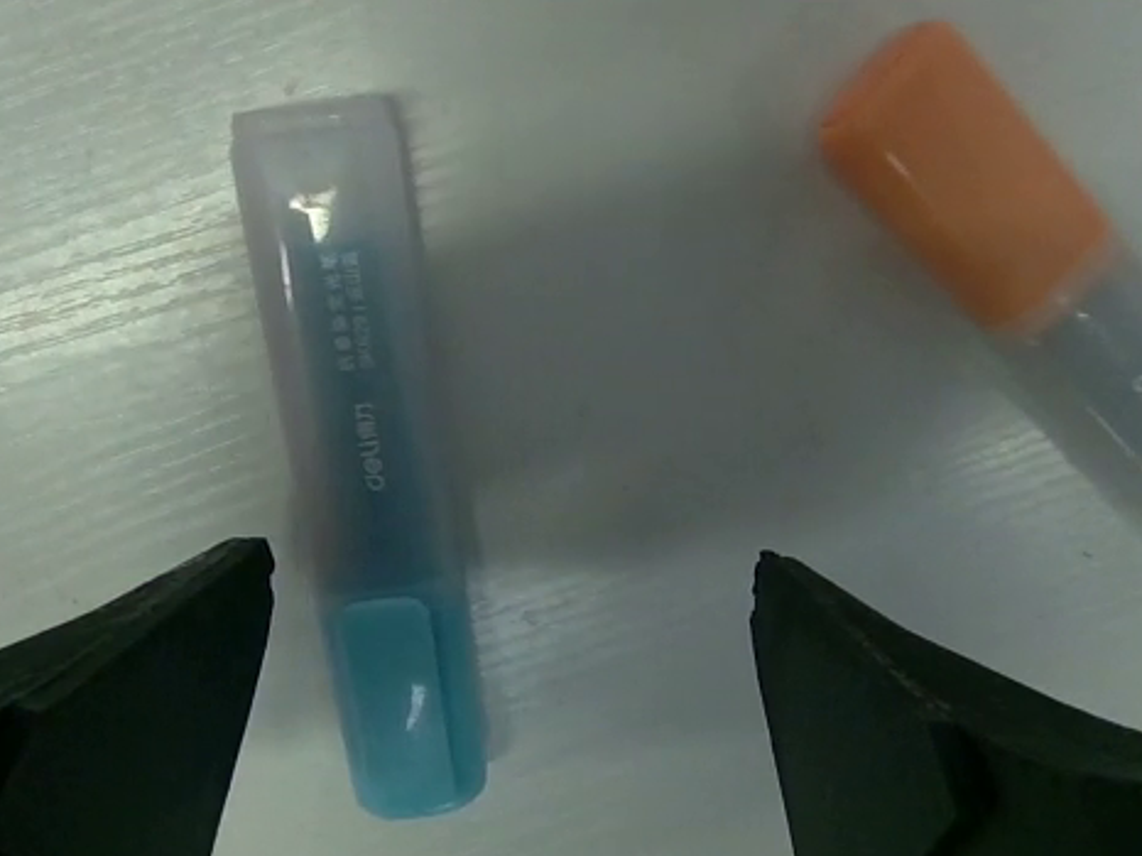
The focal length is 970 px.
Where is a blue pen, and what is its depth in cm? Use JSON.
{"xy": [317, 170], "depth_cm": 13.8}
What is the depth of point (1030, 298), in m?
0.138
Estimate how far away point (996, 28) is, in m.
0.142
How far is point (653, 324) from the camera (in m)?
0.153
